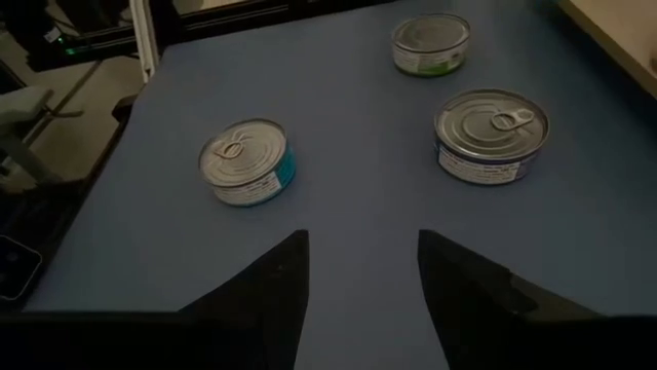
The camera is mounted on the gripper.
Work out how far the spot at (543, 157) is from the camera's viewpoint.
Its depth is about 27.3 centimetres.
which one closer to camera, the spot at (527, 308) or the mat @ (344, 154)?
I'd say the spot at (527, 308).
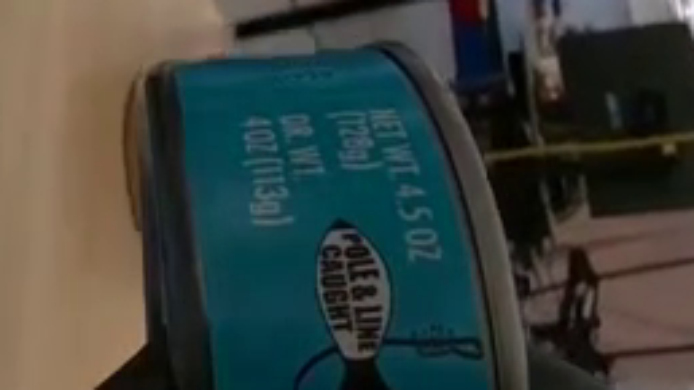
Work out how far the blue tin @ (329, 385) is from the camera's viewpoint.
Its depth is about 8.3 centimetres.
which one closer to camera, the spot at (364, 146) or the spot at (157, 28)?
I'd say the spot at (364, 146).
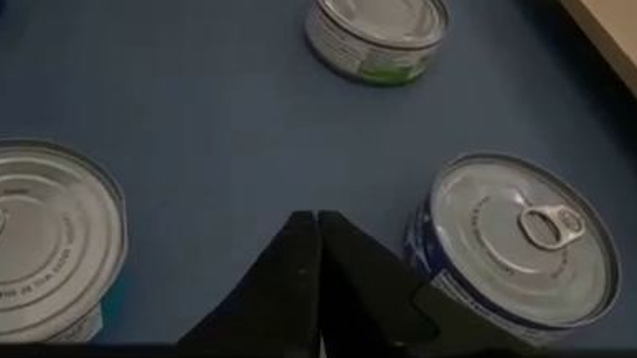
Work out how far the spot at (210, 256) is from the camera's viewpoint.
Its depth is about 23.2 centimetres.
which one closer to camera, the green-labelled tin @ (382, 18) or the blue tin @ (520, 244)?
I'd say the blue tin.
